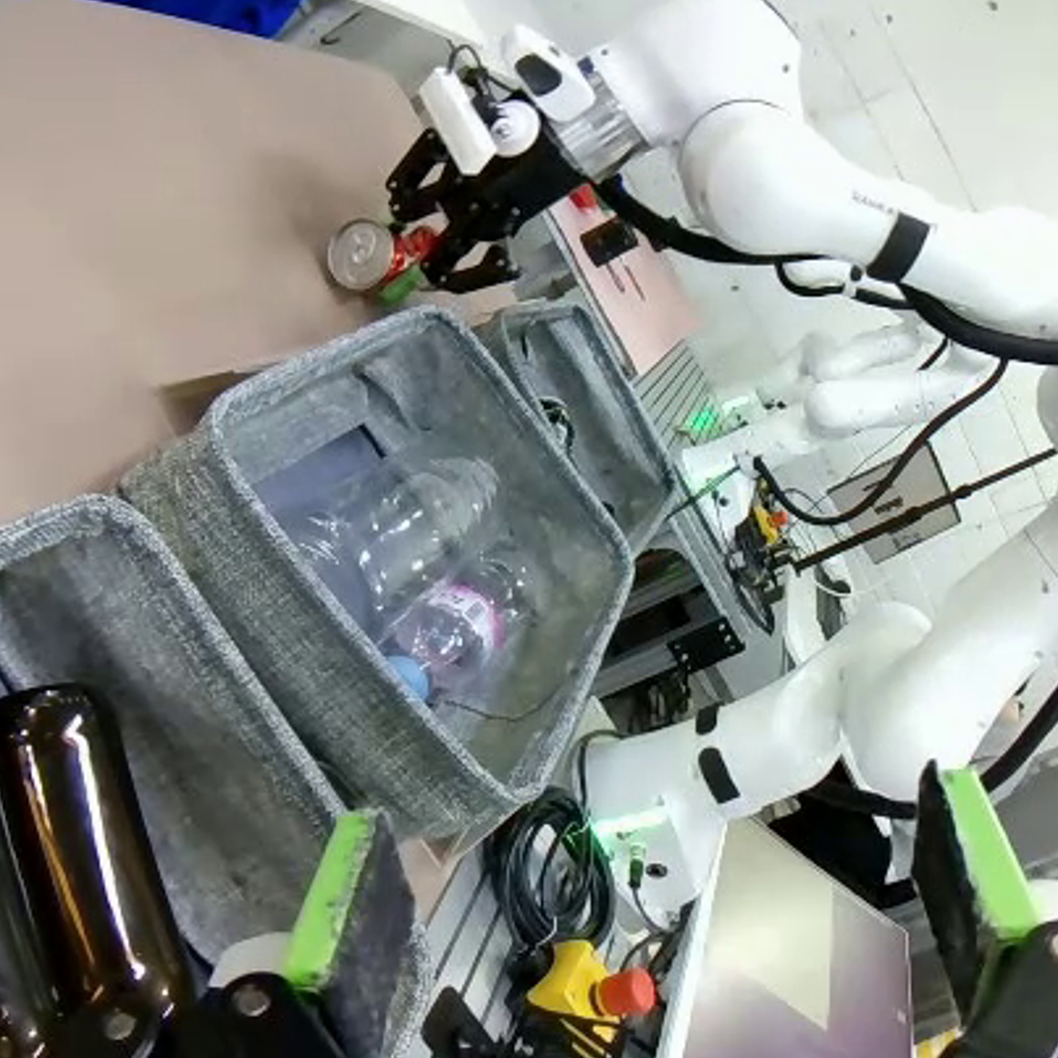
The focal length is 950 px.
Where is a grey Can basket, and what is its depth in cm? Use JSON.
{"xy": [413, 379], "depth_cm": 62.0}
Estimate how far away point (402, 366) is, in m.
0.612
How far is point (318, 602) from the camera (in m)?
0.363
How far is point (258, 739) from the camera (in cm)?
32.2
